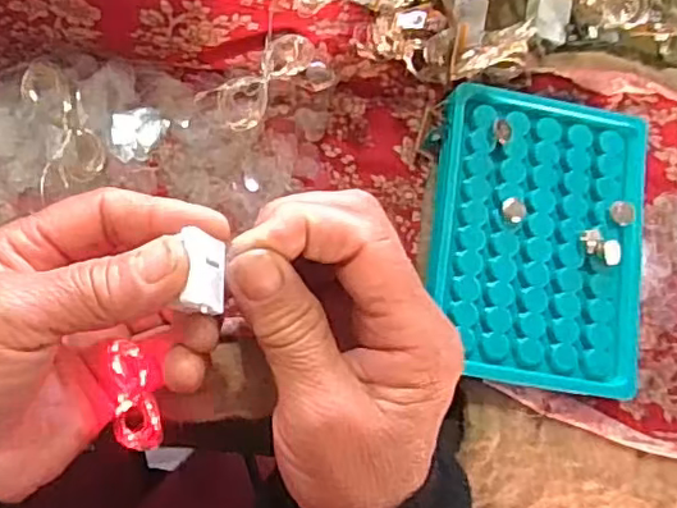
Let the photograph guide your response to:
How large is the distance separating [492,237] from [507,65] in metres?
0.087

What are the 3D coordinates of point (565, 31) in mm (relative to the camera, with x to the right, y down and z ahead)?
(109, -112, 383)

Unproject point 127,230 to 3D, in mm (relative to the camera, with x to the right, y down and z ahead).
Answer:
(-77, -8, 248)

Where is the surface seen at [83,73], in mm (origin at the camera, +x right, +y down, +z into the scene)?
(-115, -81, 305)

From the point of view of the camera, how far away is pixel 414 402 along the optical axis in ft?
0.807

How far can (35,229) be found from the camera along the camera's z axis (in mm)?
246

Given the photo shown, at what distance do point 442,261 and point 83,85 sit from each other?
183 millimetres

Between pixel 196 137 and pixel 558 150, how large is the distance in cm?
17.0

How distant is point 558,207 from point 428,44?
0.318 feet

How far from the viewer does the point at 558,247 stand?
349 millimetres

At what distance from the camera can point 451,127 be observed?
34.6 centimetres

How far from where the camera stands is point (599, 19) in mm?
390

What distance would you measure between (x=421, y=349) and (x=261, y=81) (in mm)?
140

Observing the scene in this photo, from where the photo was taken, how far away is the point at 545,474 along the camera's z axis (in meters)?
0.352

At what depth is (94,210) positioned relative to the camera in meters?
0.249

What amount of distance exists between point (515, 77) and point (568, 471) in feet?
0.615

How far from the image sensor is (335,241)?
239 mm

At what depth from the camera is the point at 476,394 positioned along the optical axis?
1.133ft
